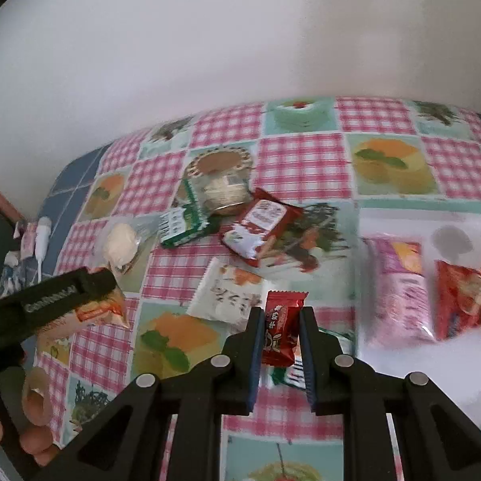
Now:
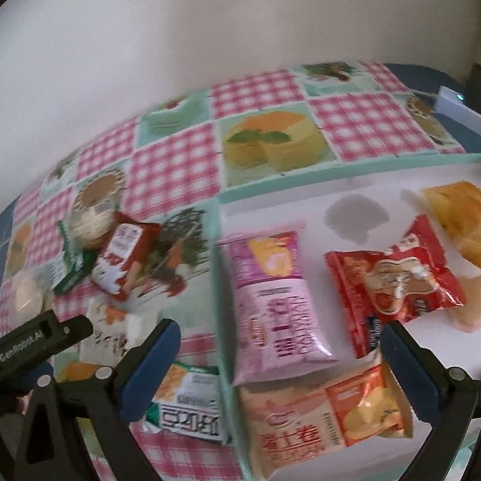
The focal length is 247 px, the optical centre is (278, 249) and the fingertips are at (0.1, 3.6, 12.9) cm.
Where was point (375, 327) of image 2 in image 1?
[455, 322]
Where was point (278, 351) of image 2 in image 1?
[405, 325]
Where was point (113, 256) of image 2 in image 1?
[253, 226]
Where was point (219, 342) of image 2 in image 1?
[358, 313]
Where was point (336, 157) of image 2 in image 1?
[440, 192]
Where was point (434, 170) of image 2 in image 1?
out of view
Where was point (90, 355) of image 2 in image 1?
[204, 310]
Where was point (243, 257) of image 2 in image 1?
[389, 252]
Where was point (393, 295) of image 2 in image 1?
[474, 301]
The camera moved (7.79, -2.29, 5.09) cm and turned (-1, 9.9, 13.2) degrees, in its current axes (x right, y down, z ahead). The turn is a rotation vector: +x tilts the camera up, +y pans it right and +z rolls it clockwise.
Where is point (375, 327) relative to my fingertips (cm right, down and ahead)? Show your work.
Match in image 1: (455, 322)
Lens distortion: large, but it has little effect on this depth
Without the rotation = (455, 322) rotated by (1, -9.9, -13.2) degrees = (407, 277)
Parallax in y = 277 - 327 = -50 px
Pixels from centre = 277 - 249 = 28 px
Depth = (focal length · move down - pixels from centre · move ahead) / parallax = (247 · (-2.29) - 28 · 5.09) / (-50) = (-565.63 - 142.52) / (-50) = -708.15 / (-50) = 14.2 cm
Right of the camera ≈ 6.2 cm
Down from the camera ≈ 5.0 cm
Offset = (right, down, depth) - fingertips = (6.2, 5.0, 14.2) - (0.1, 3.6, 12.9) = (6.1, 1.4, 1.3) cm
Between the fingers? no
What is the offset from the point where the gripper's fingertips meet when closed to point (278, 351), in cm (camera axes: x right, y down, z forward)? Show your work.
Match in image 1: (405, 325)
Lens distortion: too large to triangulate
Depth ≈ 13.0 cm
Right of the camera ≈ 0.0 cm
Down from the camera ≈ 5.8 cm
Offset = (right, down, depth) - fingertips = (0.0, 5.8, 13.0) - (0.1, 3.6, 12.9) = (-0.1, 2.2, 0.1) cm
Between the fingers? no
